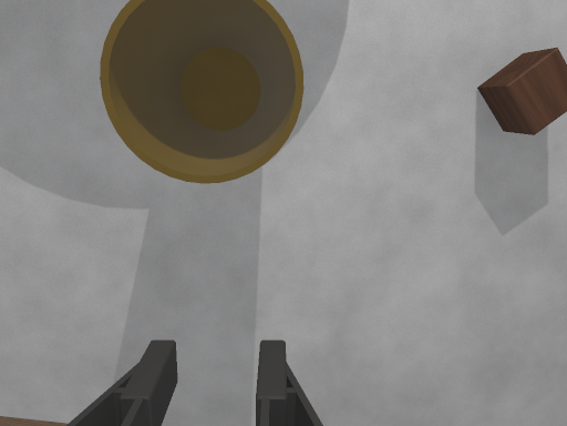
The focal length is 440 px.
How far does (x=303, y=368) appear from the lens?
0.974ft

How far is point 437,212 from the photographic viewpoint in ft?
0.91

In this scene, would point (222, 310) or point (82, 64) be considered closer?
point (82, 64)

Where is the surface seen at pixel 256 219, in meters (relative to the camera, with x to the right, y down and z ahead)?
(-0.016, 0.004, 0.269)

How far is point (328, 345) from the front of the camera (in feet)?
0.96

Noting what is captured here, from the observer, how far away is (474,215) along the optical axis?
10.97 inches

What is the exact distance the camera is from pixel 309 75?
0.823 ft

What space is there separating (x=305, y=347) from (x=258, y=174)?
119 millimetres

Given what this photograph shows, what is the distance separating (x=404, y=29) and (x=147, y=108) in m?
0.15

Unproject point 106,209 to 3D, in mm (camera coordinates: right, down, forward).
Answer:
(-104, -2, 261)

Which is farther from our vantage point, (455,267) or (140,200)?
(455,267)

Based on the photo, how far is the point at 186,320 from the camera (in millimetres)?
282

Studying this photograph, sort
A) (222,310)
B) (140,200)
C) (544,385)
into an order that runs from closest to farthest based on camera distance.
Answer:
1. (140,200)
2. (222,310)
3. (544,385)

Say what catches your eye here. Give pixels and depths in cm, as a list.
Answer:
- cube [528,91]: 23.0 cm
- cup [202,85]: 24.4 cm

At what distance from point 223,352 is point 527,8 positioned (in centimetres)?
27.4

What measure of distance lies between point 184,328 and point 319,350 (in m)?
0.09

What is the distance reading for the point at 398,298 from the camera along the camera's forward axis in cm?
28.9

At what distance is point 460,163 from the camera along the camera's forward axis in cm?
27.0
